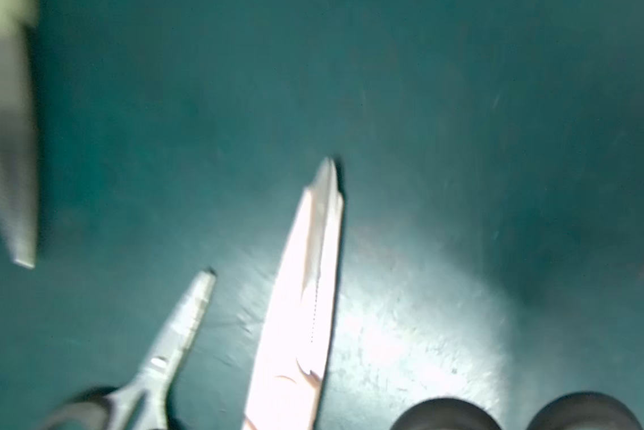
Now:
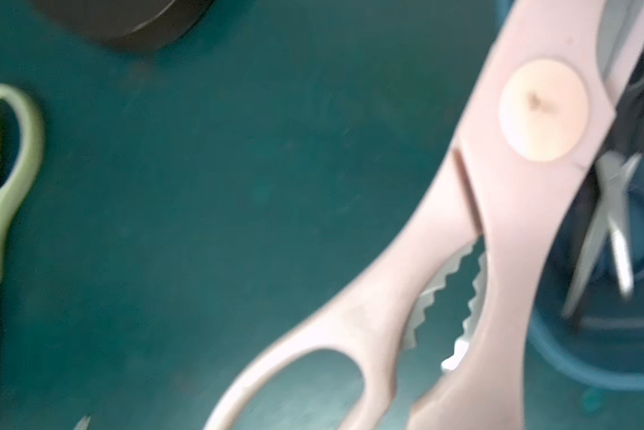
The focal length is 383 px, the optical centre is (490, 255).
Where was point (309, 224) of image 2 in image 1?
[606, 10]
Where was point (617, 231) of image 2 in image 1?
out of view
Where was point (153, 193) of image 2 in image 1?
out of view
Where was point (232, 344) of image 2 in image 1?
[452, 194]
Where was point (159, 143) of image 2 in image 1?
out of view
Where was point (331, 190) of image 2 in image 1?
out of view
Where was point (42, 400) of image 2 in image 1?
[132, 236]
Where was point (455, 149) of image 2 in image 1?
moved
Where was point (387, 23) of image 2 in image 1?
out of view
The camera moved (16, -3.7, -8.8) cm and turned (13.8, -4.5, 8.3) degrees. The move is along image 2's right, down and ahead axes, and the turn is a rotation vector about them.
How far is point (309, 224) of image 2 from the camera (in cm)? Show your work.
In image 1: (606, 10)
Lens distortion: small, but non-square pixels can throw off triangulation
Depth ≈ 24.3 cm
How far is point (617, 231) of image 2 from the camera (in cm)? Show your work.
In image 1: out of view, so can't triangulate
Depth ≈ 20.8 cm
